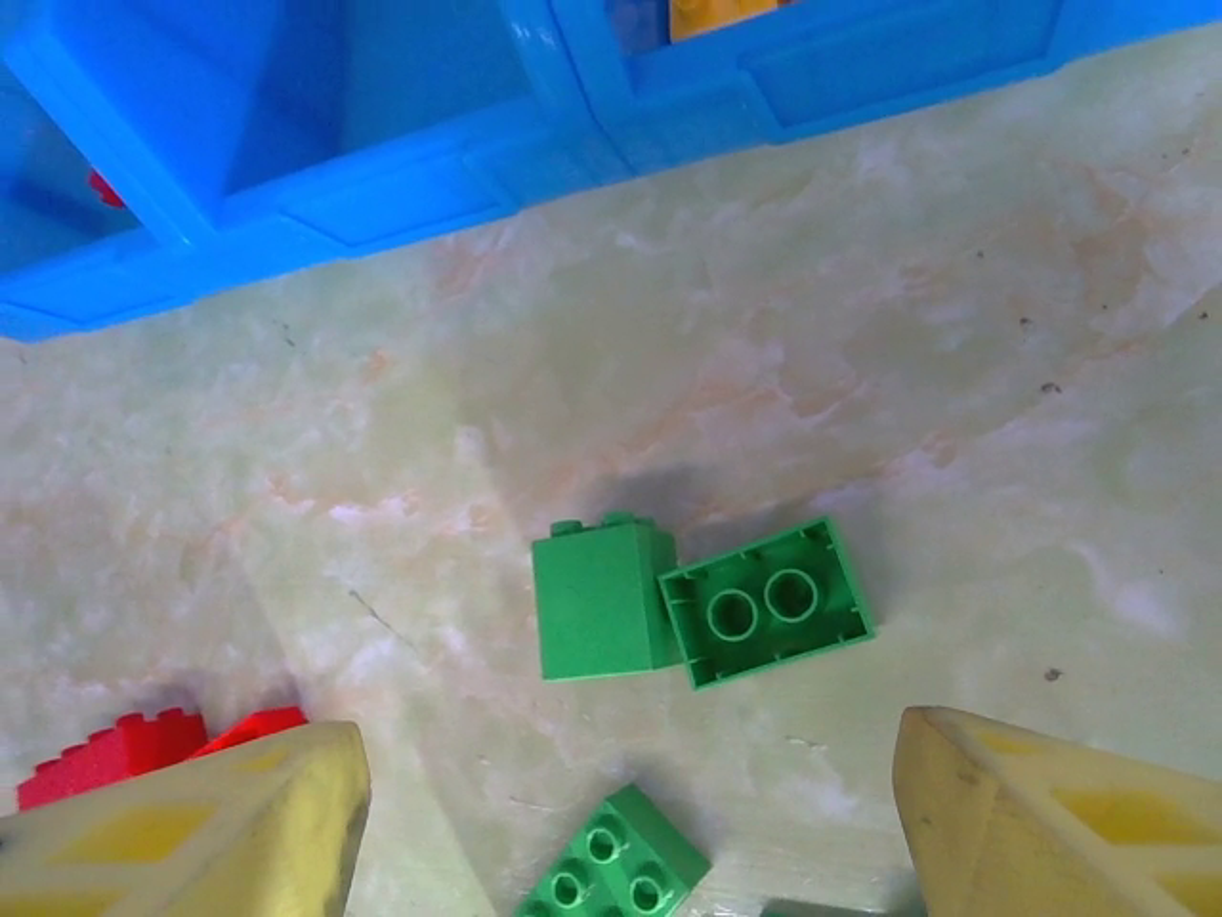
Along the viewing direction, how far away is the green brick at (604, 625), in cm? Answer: 19
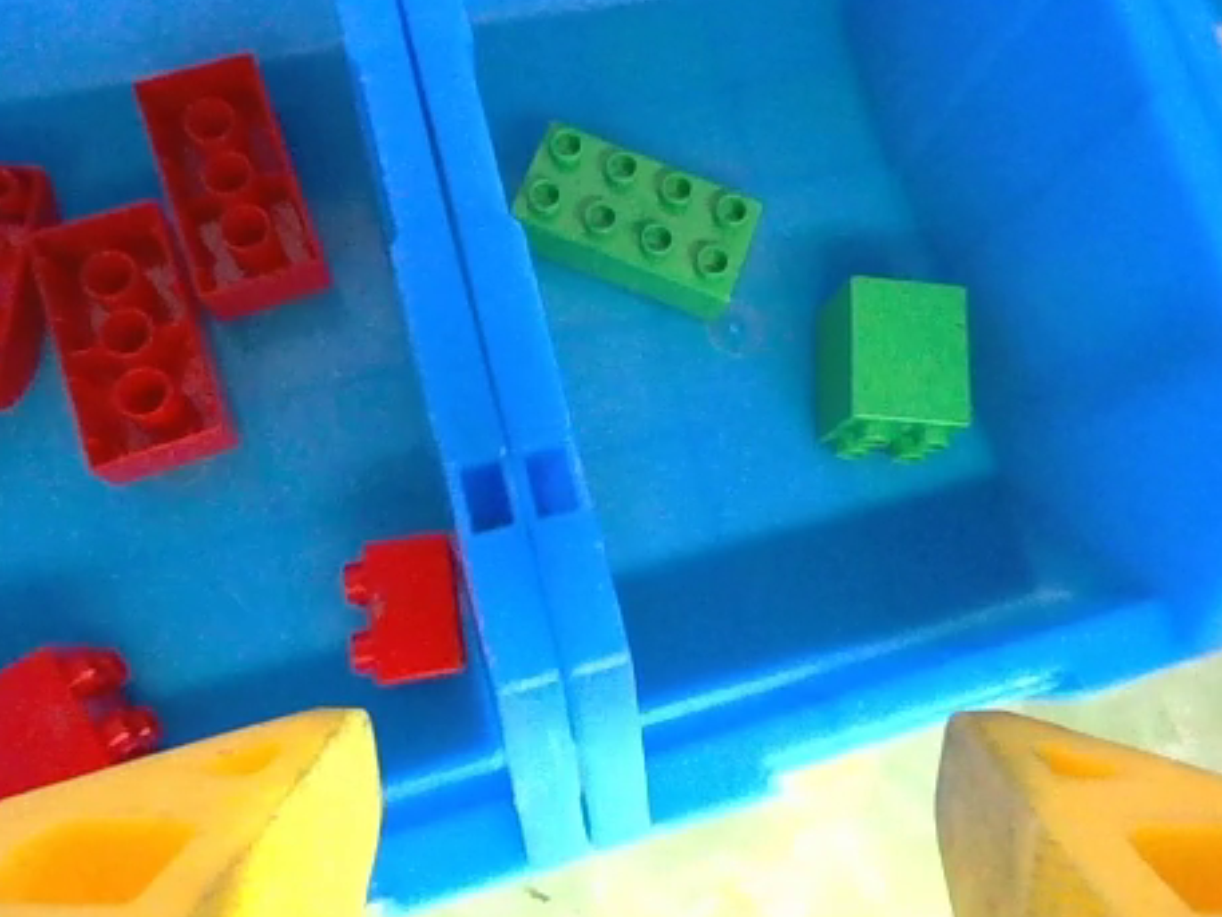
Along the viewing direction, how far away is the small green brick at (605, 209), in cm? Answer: 28
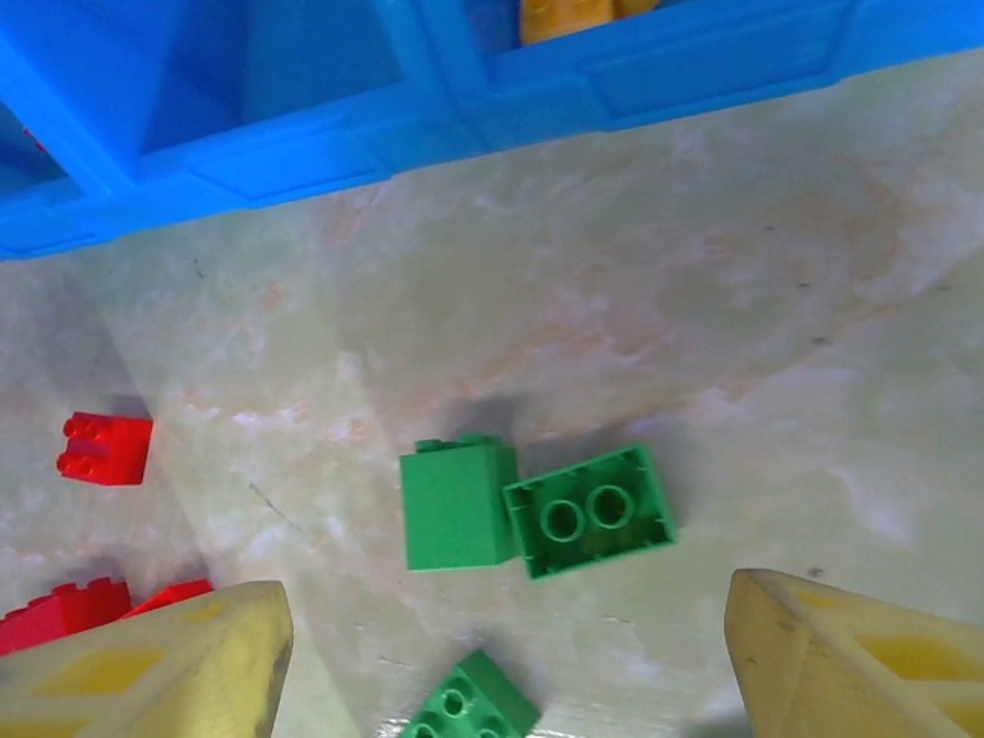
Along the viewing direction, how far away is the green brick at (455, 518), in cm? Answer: 19
